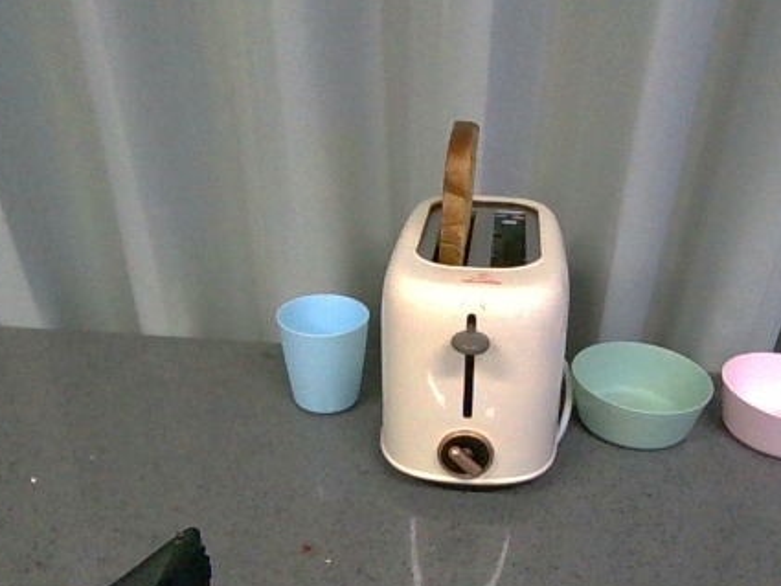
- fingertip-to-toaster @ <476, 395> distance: 15.8 inches.
